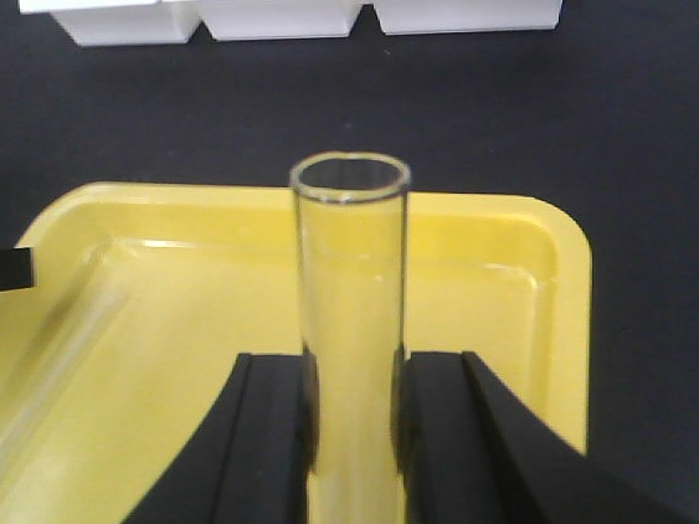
Query: From where the camera stands, is the surface at (139, 482) or the surface at (513, 51) closer?
Result: the surface at (139, 482)
Query: How much distance separates the camera from the surface at (419, 375)?
Result: 10.7 cm
Query: Give me the direct distance from the surface at (419, 375) to the surface at (139, 482).
Result: 24.0 cm
Query: What distance separates the surface at (407, 432) from the camera?
Result: 10.0 cm
Query: Roughly how far is the surface at (302, 127) from the surface at (407, 432) in the actual scene?
Result: 35.7 cm
